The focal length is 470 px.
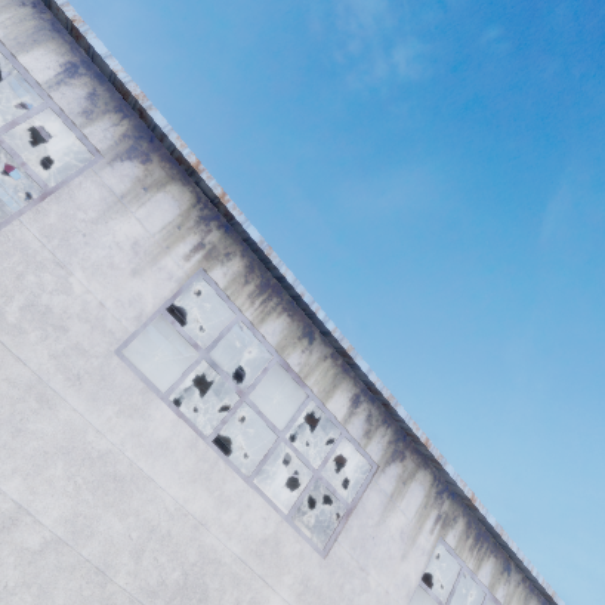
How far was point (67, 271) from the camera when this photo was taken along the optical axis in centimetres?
716

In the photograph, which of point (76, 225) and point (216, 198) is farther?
point (216, 198)

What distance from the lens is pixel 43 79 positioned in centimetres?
722

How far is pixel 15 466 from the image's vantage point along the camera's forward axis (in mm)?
6569

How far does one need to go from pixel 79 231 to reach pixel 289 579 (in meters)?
7.05

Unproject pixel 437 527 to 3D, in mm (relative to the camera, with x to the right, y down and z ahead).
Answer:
(2974, 4985, 10869)

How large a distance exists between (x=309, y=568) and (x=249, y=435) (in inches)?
335

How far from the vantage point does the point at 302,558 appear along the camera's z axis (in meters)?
8.91

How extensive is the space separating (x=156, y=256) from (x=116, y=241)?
682mm

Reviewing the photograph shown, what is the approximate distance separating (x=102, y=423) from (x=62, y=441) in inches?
23.0

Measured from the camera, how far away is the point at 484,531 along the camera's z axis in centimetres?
1171

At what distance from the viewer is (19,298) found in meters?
6.77

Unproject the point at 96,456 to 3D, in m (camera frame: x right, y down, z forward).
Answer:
(-3.12, 2.31, 7.15)

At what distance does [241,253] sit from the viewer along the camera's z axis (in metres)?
8.85

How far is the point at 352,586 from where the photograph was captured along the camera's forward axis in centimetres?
946

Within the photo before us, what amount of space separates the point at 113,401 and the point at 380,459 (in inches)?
223

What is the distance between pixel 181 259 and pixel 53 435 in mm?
3349

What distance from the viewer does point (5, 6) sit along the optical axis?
7006 mm

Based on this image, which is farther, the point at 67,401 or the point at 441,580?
the point at 441,580

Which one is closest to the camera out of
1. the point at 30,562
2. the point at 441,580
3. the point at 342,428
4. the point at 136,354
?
the point at 30,562

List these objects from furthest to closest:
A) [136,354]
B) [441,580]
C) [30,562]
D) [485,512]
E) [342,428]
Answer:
[136,354] > [441,580] > [485,512] > [342,428] > [30,562]

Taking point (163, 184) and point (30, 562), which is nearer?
point (30, 562)

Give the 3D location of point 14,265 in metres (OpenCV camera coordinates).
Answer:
(-4.23, -0.55, 6.77)
